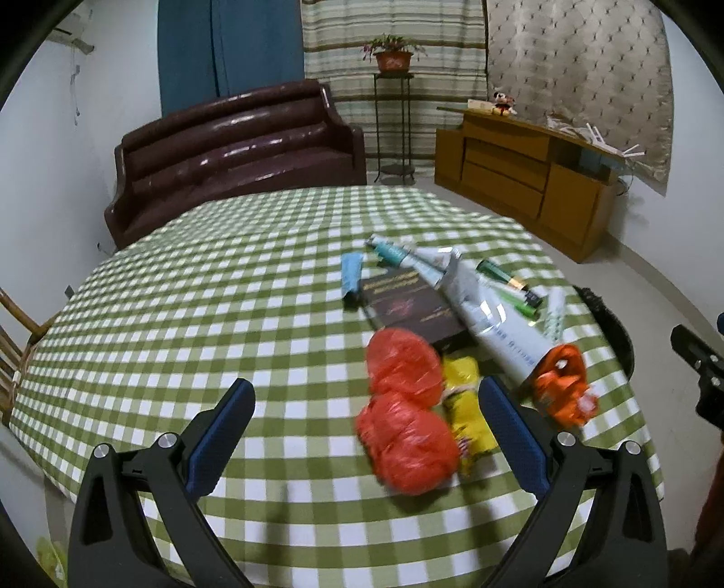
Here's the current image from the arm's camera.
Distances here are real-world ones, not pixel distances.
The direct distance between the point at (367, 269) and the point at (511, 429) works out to 0.22 metres.
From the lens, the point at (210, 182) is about 1.52 metres away.
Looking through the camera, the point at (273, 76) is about 1.63 metres away.
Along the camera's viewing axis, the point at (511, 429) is 0.08 metres out.
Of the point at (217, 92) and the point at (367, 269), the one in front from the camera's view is the point at (367, 269).
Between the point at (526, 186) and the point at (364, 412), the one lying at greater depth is the point at (526, 186).
